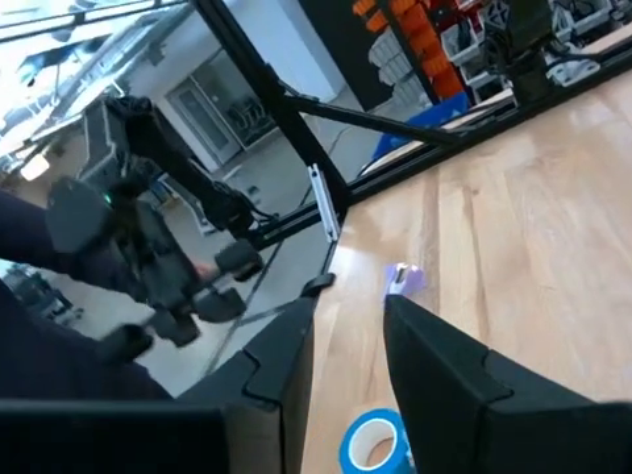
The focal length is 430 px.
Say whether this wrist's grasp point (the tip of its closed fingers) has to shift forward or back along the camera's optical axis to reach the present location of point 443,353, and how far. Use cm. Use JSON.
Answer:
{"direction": "back", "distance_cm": 3.6}

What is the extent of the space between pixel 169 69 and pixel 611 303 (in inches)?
202.21

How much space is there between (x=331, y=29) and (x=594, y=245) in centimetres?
368.8

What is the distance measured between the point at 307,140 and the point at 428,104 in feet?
6.919

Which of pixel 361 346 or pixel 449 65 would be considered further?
pixel 449 65

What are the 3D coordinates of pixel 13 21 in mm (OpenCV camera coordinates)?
(-2506, -1785, 3439)

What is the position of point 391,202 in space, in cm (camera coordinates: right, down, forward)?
(12.7, -5.9, 72.3)

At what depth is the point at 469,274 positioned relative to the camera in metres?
0.456

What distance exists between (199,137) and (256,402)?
17.068ft

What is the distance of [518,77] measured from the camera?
64.5 cm

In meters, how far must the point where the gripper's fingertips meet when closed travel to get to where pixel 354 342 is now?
0.385

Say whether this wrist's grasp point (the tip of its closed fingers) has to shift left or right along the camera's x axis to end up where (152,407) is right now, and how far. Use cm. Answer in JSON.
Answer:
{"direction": "left", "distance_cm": 2.1}

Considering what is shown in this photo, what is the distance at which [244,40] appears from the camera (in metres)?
0.688

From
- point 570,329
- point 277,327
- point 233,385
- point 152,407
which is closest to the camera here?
point 152,407

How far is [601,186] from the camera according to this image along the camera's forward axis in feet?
1.451

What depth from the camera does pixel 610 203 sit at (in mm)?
416

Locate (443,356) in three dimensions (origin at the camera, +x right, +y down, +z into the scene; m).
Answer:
(0.021, 0.020, 0.072)

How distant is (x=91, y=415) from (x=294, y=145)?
75.2 cm

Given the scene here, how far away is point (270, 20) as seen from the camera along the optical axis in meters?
4.566

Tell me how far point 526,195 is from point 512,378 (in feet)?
1.635

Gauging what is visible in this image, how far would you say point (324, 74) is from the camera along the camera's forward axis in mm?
4705

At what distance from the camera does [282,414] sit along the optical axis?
5.8 cm

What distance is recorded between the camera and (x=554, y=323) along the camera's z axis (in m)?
0.346

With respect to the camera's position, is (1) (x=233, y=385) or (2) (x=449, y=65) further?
(2) (x=449, y=65)

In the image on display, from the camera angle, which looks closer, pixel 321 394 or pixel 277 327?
pixel 277 327

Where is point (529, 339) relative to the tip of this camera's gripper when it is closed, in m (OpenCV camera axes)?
(0.166, 0.064, 0.239)

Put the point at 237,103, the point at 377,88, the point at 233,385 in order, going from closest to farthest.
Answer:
1. the point at 233,385
2. the point at 377,88
3. the point at 237,103
